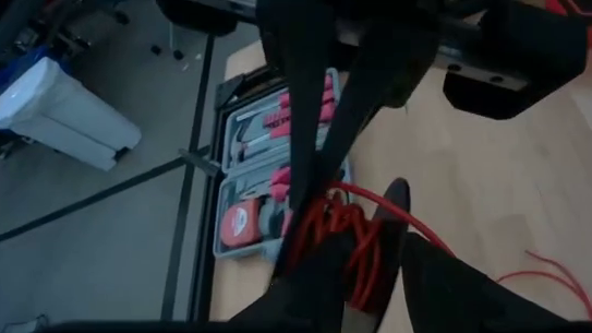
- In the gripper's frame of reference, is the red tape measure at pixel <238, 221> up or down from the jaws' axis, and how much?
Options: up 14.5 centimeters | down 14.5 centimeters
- down 14.5 centimeters
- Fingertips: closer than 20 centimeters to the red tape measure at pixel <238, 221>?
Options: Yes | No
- No
